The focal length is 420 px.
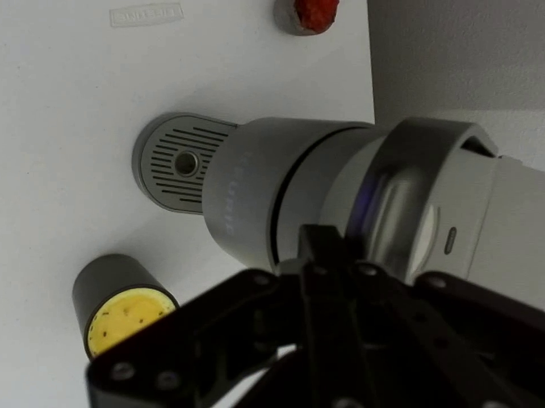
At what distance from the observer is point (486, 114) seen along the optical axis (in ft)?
2.363

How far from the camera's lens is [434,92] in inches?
30.26

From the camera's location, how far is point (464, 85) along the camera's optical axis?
724 mm

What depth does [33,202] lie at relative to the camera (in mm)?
401

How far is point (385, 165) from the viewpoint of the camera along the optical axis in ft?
0.558

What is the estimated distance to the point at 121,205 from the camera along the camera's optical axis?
0.450 meters

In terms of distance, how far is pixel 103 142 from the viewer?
16.70 inches

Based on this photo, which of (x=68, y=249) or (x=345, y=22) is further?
(x=345, y=22)

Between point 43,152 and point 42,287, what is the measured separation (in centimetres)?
14.2

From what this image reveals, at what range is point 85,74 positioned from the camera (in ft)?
1.319

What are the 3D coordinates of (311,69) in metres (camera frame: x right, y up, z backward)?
(0.050, 0.174, -0.544)

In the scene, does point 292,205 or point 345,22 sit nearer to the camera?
point 292,205

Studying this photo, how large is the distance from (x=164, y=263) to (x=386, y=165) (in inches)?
14.85

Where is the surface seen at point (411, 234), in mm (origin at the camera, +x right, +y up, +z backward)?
(52, -11, -160)

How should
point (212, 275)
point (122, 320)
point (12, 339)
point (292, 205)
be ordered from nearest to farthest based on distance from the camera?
point (292, 205) → point (122, 320) → point (12, 339) → point (212, 275)

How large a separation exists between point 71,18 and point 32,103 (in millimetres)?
89

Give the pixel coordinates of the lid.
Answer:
(462, 215)

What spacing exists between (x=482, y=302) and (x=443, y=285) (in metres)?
0.011
